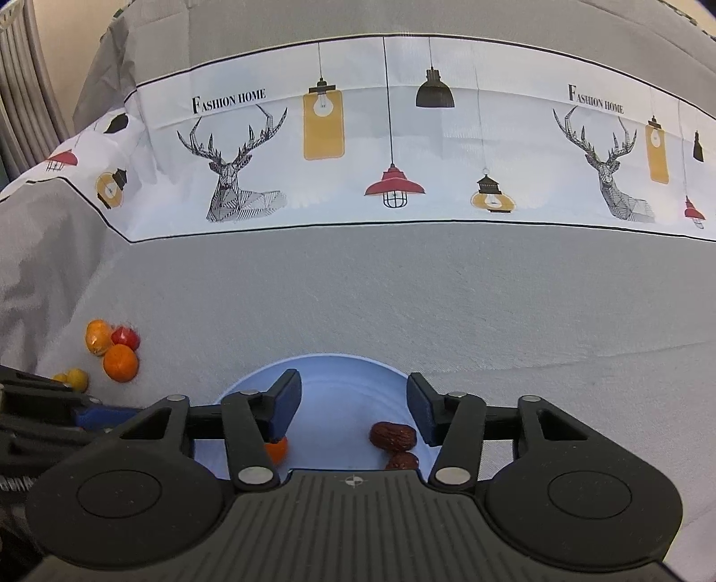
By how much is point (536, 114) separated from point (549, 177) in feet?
0.344

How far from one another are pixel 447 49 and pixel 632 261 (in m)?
0.400

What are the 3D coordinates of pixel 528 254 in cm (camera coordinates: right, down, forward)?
(20.3, -5.5, 35.4)

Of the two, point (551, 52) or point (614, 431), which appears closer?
point (614, 431)

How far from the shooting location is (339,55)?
0.401 metres

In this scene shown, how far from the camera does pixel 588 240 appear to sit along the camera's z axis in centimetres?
36.4

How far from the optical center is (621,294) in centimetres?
29.9

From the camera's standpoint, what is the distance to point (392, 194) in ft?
1.415

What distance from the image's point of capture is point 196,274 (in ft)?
1.231

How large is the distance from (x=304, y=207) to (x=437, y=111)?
24.1 centimetres

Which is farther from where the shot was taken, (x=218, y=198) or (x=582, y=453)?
(x=218, y=198)

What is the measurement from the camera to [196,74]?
0.409 meters

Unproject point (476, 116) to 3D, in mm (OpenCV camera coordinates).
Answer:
(178, -272, 416)

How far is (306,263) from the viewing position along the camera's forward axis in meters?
0.371

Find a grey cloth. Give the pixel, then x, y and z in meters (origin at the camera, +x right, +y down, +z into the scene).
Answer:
[403,291], at (0.048, -0.009, 0.331)

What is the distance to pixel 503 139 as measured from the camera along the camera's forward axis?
422mm

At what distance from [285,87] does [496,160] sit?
1.105 feet

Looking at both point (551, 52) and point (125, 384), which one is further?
point (551, 52)
